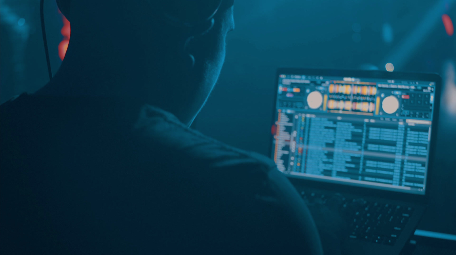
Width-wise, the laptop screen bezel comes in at 27.7 centimeters.
